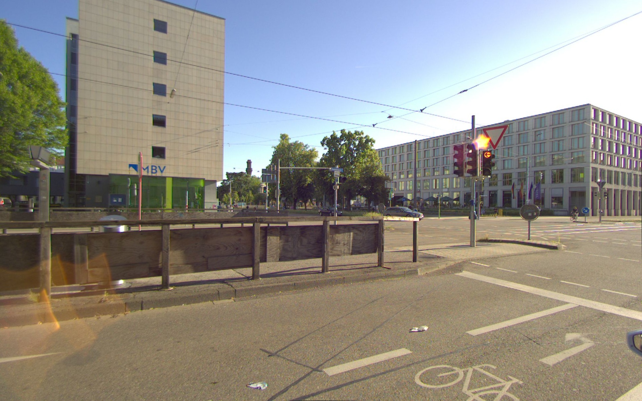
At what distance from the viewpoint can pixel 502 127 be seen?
35.0ft

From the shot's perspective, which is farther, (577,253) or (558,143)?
(558,143)

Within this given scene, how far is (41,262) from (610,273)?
1061 centimetres

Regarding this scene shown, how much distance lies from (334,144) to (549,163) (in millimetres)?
50432

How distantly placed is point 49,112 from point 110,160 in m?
6.97

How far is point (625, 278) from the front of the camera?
6848 mm

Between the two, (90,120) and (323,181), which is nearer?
(90,120)

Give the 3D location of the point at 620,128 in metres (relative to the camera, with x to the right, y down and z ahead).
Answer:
(70.92, -17.17, 78.68)

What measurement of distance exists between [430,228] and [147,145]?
30.6 metres

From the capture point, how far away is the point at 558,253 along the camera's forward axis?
10029 mm

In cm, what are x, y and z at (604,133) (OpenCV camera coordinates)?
(6390, -1528, 7497)

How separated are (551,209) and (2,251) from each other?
84.3 m

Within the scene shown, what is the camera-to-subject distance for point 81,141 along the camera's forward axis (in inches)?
1272

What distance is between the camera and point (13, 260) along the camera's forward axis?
4.18 metres

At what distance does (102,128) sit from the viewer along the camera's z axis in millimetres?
33190

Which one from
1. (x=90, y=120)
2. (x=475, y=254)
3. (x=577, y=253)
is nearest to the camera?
(x=475, y=254)

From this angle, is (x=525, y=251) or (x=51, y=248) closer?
(x=51, y=248)

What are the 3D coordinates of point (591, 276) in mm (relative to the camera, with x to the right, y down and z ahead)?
(5668, 1496, 6955)

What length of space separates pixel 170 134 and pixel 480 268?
36.3 meters

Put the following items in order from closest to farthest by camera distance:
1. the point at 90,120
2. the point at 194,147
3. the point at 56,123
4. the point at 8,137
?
1. the point at 8,137
2. the point at 56,123
3. the point at 90,120
4. the point at 194,147

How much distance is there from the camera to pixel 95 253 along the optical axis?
4.62 meters

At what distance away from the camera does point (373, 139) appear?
67.9 metres

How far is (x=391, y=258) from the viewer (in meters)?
7.97
